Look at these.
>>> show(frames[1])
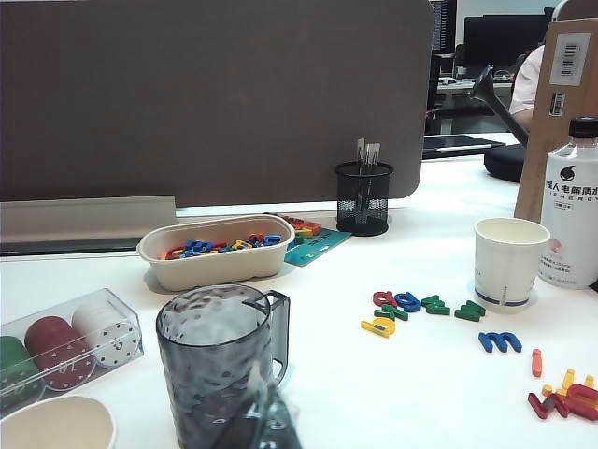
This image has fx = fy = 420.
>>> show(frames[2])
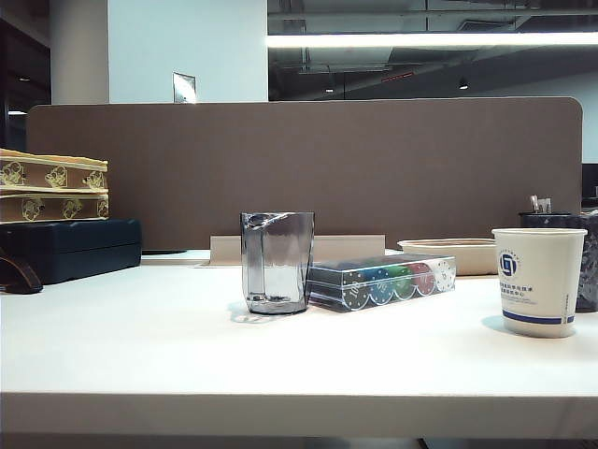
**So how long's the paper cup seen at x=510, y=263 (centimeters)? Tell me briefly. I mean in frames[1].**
I make the paper cup seen at x=510, y=263 about 9.6 cm.

